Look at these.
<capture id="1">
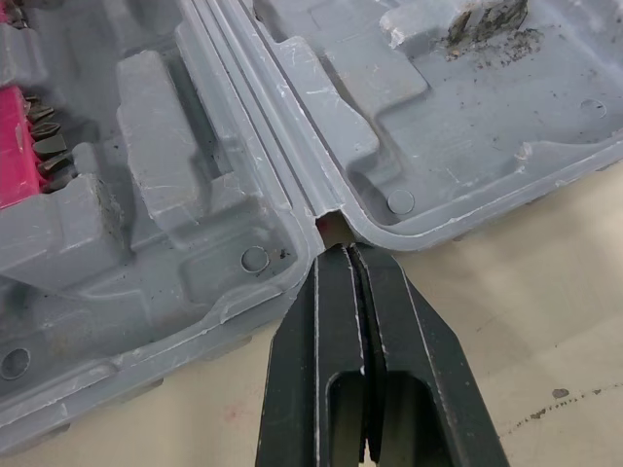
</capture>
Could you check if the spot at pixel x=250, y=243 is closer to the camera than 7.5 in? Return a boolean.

True

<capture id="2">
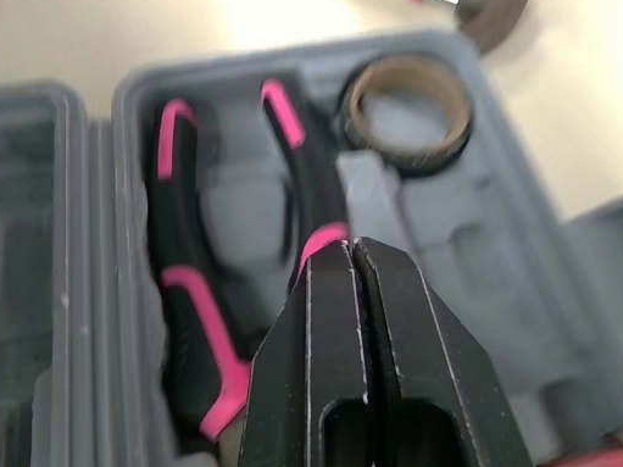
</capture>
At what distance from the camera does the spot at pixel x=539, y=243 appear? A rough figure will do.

That's 5 in.

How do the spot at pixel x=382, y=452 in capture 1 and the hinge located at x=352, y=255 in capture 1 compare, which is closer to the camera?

The closer one is the spot at pixel x=382, y=452 in capture 1.

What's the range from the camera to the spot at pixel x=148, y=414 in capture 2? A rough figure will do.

It's 4 in away.

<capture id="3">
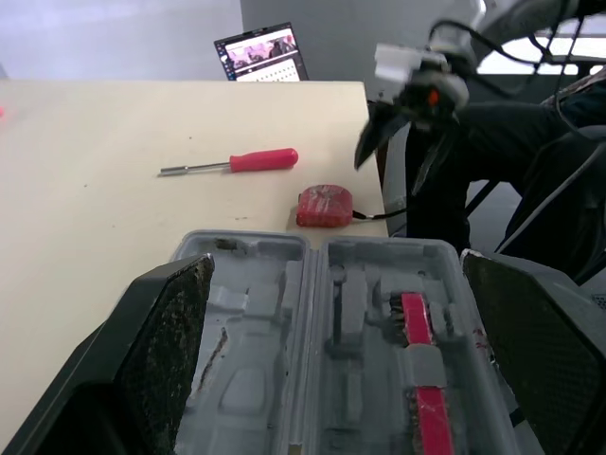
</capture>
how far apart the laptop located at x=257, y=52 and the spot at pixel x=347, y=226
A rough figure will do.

It comes to 30 in.

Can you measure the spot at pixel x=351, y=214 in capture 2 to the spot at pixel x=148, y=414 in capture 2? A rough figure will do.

About 3 in apart.

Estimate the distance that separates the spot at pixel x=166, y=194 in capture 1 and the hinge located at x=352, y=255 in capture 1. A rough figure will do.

Somewhere around 2 in.

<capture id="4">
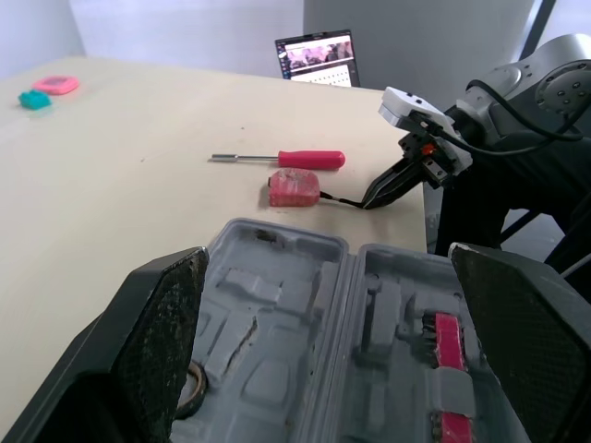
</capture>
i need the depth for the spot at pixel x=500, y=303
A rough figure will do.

3 in.

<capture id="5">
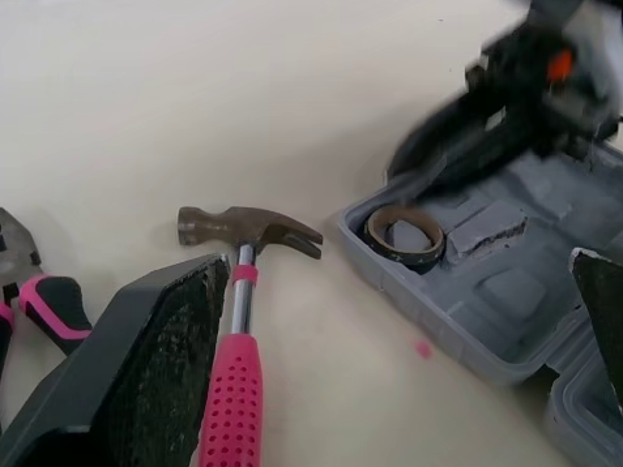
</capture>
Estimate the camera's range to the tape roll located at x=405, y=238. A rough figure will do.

10 in.

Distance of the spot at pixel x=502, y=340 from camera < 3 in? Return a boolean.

False

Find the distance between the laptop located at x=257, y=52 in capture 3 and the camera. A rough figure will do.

Its depth is about 38 in.

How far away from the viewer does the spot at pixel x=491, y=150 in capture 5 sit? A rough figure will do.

Depth: 10 in.

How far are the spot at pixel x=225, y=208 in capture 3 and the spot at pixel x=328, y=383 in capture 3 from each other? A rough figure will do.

I get 9 in.

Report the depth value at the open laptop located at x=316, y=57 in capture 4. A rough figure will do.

Close to 38 in.

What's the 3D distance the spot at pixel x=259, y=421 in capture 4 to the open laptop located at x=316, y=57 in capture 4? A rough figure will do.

Close to 37 in.

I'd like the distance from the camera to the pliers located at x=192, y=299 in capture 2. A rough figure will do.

It's roughly 5 in from the lens.

